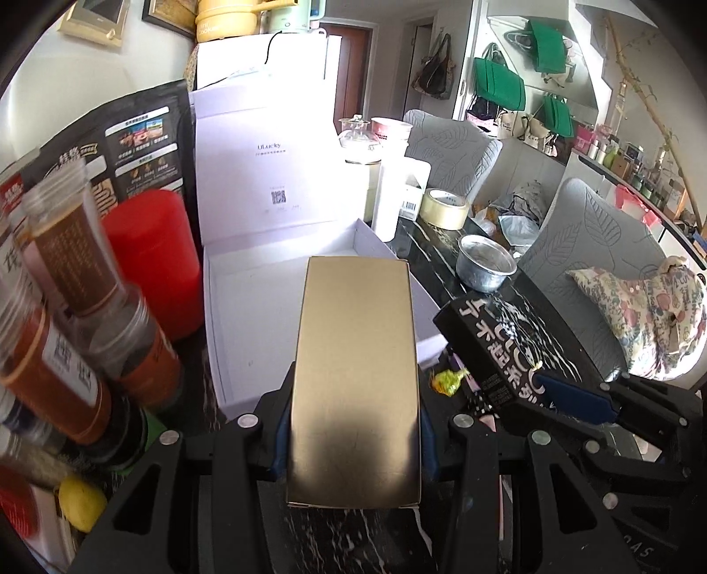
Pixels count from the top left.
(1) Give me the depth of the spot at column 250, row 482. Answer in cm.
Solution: I'd estimate 5.5 centimetres.
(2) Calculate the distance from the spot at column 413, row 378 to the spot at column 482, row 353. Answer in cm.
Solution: About 4.5 centimetres.
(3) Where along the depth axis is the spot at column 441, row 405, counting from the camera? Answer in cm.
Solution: It's roughly 8.8 centimetres from the lens.
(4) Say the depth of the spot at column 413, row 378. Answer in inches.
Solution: 3.6 inches from the camera.
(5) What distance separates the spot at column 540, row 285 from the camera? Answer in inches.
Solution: That's 21.1 inches.
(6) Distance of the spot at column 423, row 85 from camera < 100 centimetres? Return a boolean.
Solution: False
